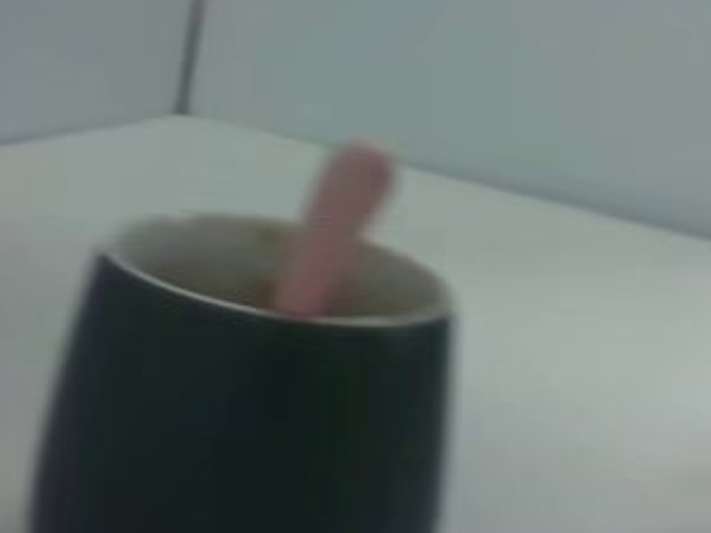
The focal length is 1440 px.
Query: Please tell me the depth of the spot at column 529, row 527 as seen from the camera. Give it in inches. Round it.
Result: 17 inches.
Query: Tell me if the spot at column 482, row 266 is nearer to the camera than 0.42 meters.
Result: No.
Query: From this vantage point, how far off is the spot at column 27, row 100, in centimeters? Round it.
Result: 77 centimeters.
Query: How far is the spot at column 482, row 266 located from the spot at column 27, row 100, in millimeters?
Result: 265 millimeters.
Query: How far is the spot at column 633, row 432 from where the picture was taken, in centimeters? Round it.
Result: 51 centimeters.
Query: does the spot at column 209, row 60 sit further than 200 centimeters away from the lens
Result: No.
